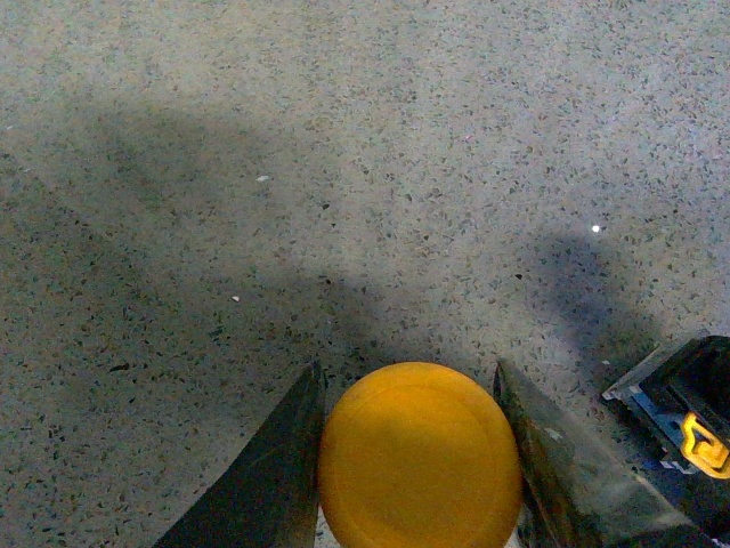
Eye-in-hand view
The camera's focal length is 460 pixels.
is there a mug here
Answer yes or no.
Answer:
no
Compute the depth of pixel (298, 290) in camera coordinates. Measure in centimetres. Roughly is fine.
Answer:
It's about 17 cm away.
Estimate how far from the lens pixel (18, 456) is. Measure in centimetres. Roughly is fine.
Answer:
It's 15 cm away.
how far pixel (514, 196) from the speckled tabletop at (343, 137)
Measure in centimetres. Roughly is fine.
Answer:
I get 8 cm.
